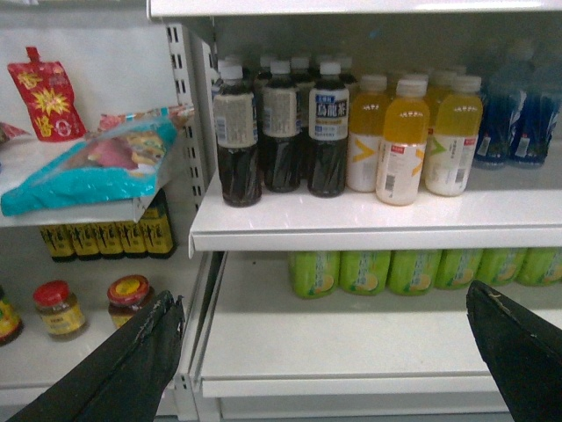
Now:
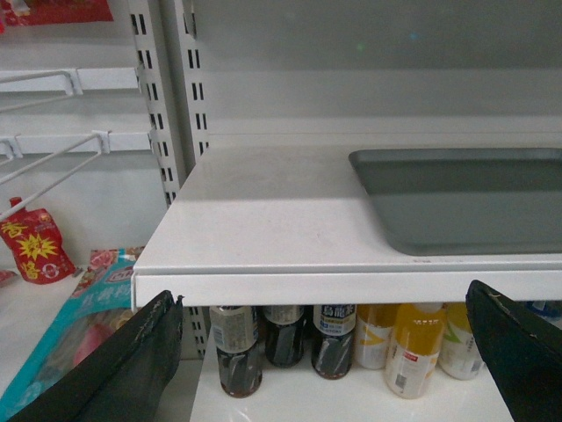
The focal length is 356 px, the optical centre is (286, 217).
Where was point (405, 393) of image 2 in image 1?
[394, 196]
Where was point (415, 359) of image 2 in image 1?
[402, 150]
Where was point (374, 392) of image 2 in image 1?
[366, 203]
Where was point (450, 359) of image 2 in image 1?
[436, 174]
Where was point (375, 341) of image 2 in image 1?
[366, 154]
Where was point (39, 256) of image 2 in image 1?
[52, 111]
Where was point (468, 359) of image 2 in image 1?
[452, 167]
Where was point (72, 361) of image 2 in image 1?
[87, 155]
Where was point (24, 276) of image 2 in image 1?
[37, 133]
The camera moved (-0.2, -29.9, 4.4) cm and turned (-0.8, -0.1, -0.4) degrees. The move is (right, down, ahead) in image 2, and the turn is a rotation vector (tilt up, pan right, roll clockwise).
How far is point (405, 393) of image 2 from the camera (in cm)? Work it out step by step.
In image 1: (394, 196)
Lens distortion: small
Corrected for the turn = (394, 196) rotated by (0.8, 0.1, 0.4) degrees = (395, 192)
Parallax in y = 192 - 393 = -201 px
Pixels from centre = 192 - 217 = -25 px
Depth = (focal length * move down - pixels from centre * move ahead) / parallax = (356 * (-29.9) - (-25) * 4.4) / (-201) = (-10644.4 - (-110)) / (-201) = -10534.4 / (-201) = 52.4 cm
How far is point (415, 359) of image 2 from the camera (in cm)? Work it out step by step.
In image 1: (402, 150)
Lens distortion: small
Corrected for the turn = (402, 150) rotated by (0.8, 0.1, 0.4) degrees = (403, 146)
Parallax in y = 146 - 359 = -213 px
Pixels from centre = 146 - 217 = -71 px
Depth = (focal length * move down - pixels from centre * move ahead) / parallax = (356 * (-29.9) - (-71) * 4.4) / (-213) = (-10644.4 - (-312.4)) / (-213) = -10332 / (-213) = 48.5 cm
